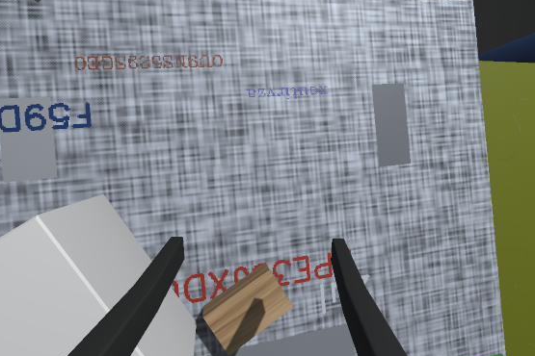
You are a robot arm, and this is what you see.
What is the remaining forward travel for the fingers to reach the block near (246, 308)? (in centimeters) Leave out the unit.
3.3
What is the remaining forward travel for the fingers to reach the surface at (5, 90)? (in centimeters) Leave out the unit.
5.5
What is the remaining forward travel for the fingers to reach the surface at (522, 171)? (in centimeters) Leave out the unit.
11.4
